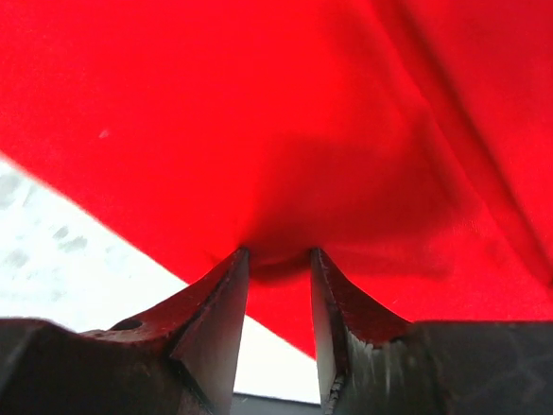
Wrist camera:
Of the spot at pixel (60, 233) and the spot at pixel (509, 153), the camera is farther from the spot at pixel (60, 233).
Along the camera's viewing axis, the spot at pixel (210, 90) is 11.3 centimetres out.
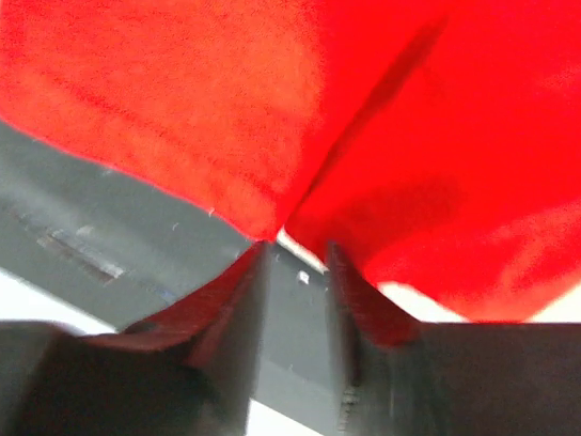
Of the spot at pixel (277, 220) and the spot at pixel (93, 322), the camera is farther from the spot at pixel (93, 322).
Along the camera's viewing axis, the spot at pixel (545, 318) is 17.6 centimetres out.
